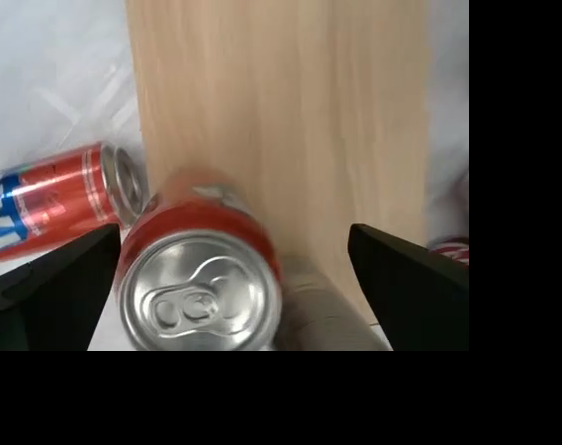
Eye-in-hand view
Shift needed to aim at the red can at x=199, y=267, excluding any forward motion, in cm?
Left 1.1 cm, down 0.8 cm.
